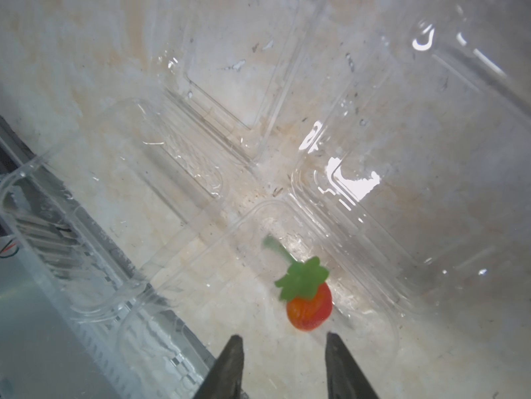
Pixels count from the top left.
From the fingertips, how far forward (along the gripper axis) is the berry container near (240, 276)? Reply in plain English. That'd be 2.4 in.
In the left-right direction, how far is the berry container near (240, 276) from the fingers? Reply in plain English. 1.3 in to the left, roughly.
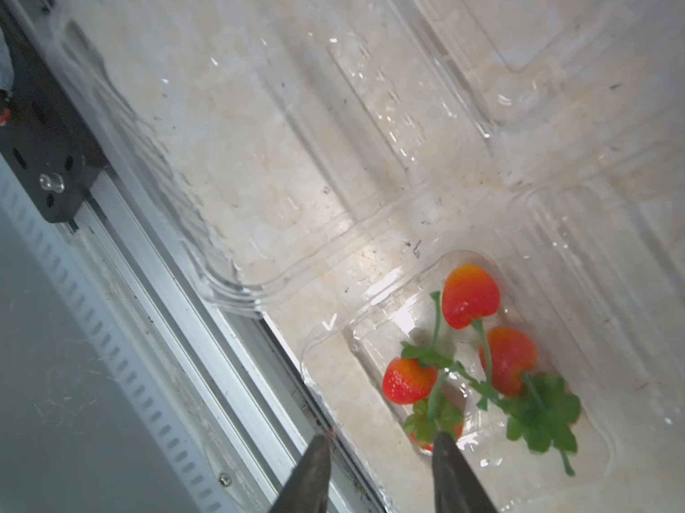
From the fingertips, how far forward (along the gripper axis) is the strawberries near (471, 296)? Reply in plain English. That'd be 1.6 in.
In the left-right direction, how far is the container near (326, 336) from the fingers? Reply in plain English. 1.3 in to the left, roughly.
